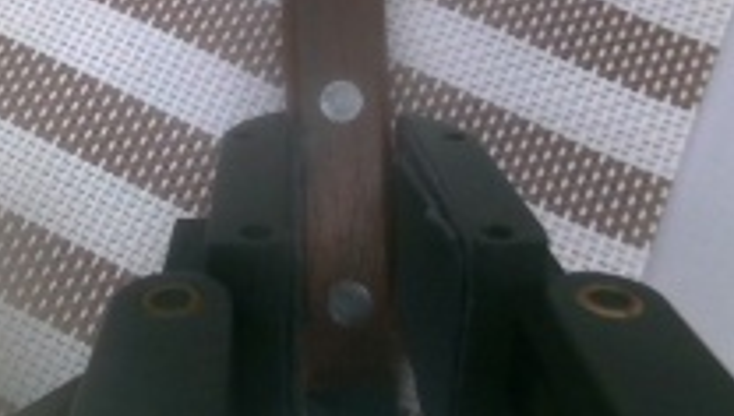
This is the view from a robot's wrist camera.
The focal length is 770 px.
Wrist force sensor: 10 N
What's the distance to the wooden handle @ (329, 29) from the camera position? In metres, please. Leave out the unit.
0.091
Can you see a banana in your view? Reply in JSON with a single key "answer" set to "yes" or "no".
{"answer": "no"}
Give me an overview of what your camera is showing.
A brown wooden piece with two round silver rivets, which looks like a handle, sits between the dark jaws of my gripper. Below it is a woven mat with brown and white stripes, and a plain pale surface shows along the right side.
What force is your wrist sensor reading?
My wrist force sensor reads 10 N.
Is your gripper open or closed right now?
Closed around an object
